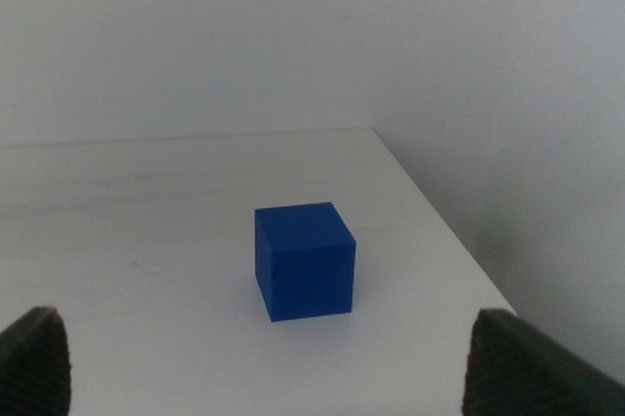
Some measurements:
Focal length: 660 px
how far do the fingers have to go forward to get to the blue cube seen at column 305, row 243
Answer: Roughly 24.5 cm
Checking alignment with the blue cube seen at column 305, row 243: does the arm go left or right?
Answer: Right
